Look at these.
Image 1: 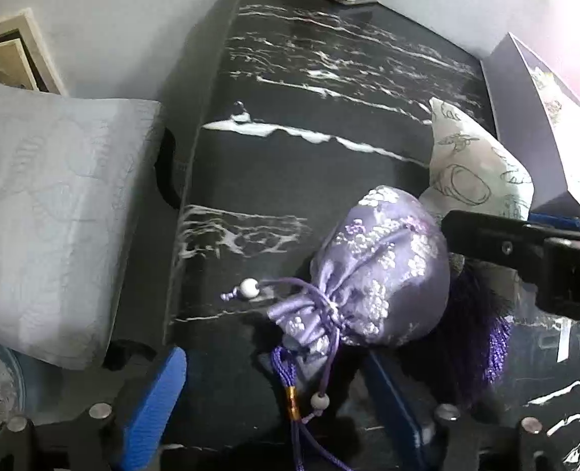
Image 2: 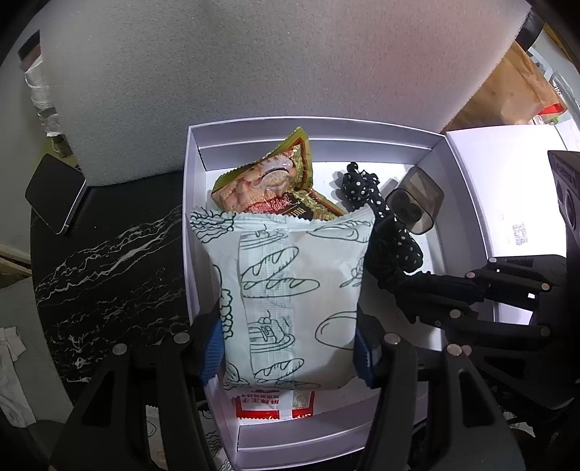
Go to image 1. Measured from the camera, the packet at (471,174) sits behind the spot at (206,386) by 3 cm.
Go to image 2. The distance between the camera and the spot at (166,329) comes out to 16 cm.
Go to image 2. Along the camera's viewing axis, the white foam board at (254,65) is 12 cm out.
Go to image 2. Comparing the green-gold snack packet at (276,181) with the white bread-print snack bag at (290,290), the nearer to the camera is the white bread-print snack bag.
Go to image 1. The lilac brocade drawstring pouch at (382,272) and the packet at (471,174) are 10 cm apart.
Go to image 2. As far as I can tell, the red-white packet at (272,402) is 15 cm from the camera.
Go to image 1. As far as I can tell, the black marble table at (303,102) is 20 cm from the camera.
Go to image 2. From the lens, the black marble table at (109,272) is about 17 cm away.
